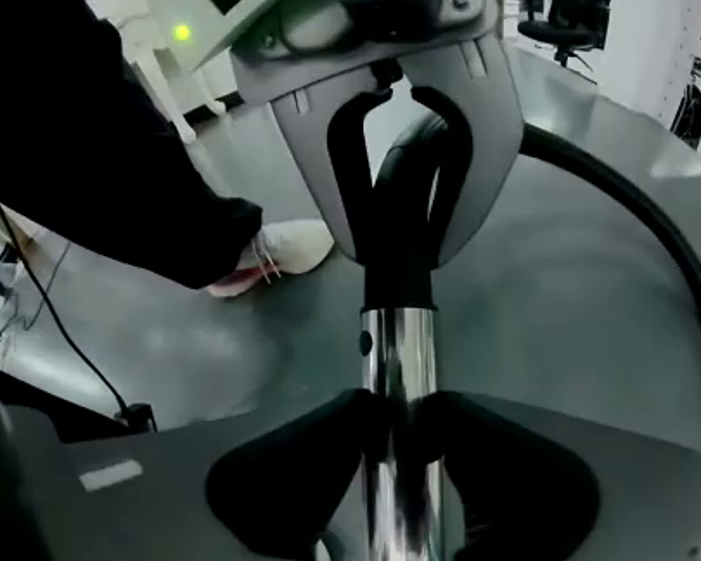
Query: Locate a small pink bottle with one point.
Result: no small pink bottle visible
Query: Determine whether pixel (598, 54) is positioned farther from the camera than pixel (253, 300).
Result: yes
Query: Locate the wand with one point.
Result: (402, 341)
